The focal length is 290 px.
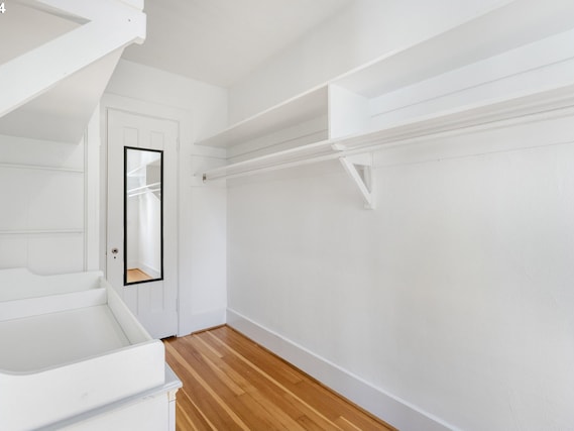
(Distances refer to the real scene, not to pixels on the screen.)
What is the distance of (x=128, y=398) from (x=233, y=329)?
8.07ft

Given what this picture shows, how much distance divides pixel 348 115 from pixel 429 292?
1.10m

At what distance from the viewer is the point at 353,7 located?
2003mm

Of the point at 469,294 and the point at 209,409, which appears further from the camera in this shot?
the point at 209,409

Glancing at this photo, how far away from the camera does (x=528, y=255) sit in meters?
1.29

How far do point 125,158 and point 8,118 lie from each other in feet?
4.58

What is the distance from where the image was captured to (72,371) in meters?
0.76

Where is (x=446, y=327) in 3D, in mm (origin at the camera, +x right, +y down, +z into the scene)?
(836, 588, 1540)

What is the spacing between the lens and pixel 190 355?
2.58m

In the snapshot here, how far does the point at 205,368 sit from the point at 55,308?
1.25m

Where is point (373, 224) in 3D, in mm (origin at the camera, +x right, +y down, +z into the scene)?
(555, 58, 1872)

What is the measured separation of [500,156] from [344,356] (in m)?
1.55

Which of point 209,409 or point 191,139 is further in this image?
point 191,139

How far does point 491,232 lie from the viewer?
1.39 meters

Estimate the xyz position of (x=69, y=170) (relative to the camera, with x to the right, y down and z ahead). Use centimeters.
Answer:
(-143, -30, 189)

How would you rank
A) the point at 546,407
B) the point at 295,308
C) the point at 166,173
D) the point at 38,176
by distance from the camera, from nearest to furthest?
the point at 546,407, the point at 38,176, the point at 295,308, the point at 166,173

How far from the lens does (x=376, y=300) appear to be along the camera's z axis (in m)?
1.85

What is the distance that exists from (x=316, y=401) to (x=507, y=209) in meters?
1.64

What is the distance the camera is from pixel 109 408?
777 millimetres

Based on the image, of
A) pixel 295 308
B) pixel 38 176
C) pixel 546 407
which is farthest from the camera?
pixel 295 308

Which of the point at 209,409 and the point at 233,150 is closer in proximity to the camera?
the point at 209,409

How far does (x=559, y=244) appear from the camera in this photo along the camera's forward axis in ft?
3.99

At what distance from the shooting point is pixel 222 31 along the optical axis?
7.57 feet
